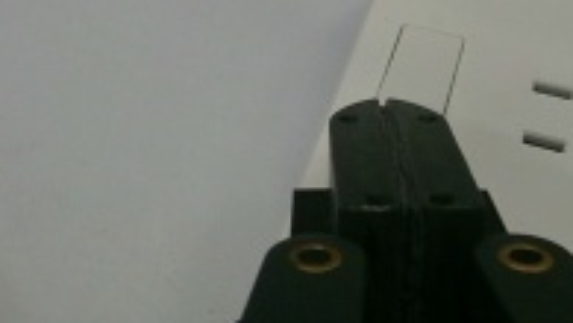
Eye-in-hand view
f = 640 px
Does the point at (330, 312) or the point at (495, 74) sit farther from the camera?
The point at (495, 74).
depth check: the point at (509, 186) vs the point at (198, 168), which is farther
The point at (198, 168).
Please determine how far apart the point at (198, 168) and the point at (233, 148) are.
~9 millimeters.
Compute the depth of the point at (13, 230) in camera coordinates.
~147 millimeters.
